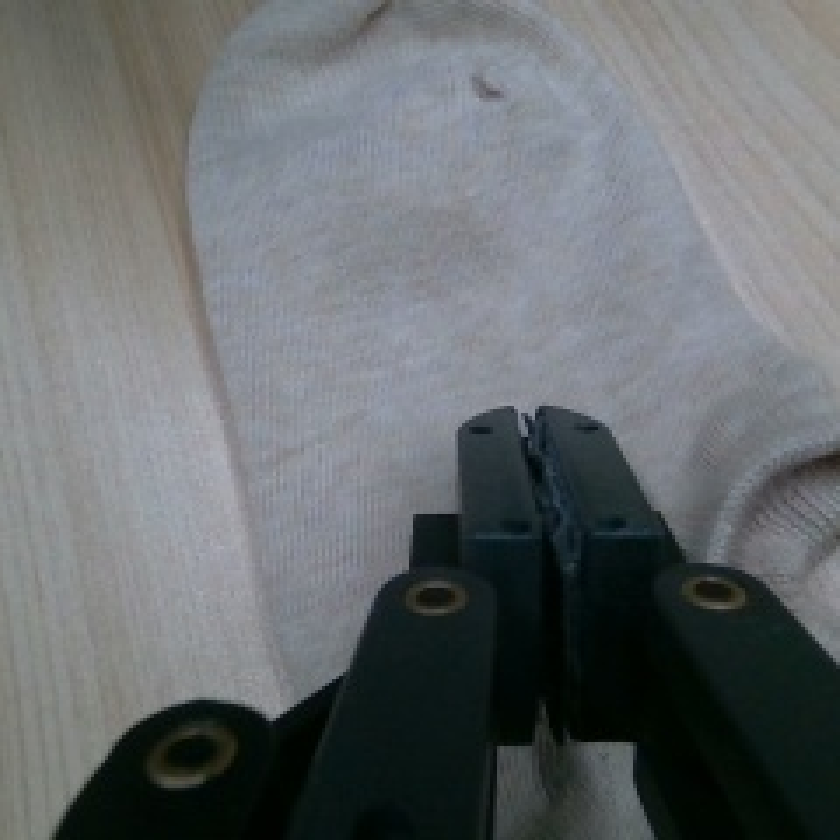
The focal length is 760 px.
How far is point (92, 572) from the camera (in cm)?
11.6
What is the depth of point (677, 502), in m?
0.097
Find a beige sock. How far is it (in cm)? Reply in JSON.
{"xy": [460, 271], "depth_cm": 11.6}
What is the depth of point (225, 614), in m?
0.112
